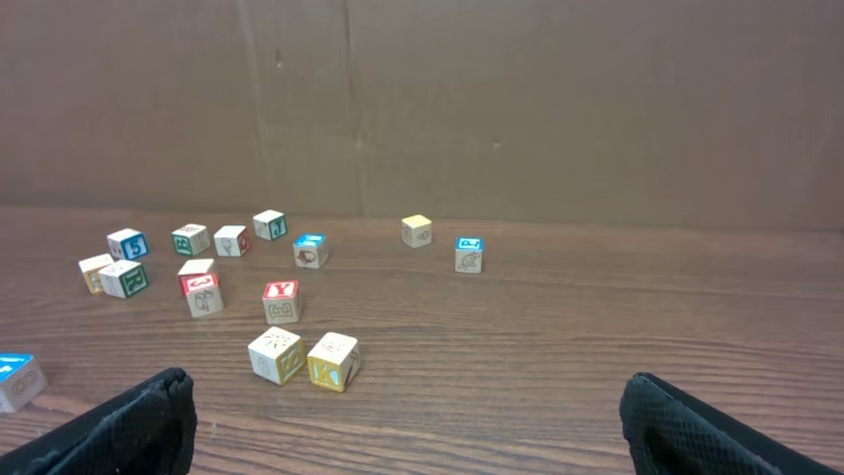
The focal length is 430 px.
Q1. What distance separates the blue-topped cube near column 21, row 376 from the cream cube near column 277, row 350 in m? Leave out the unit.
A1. 0.196

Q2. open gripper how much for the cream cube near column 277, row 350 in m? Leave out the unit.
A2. 0.043

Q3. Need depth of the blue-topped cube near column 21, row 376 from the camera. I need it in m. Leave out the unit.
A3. 0.326

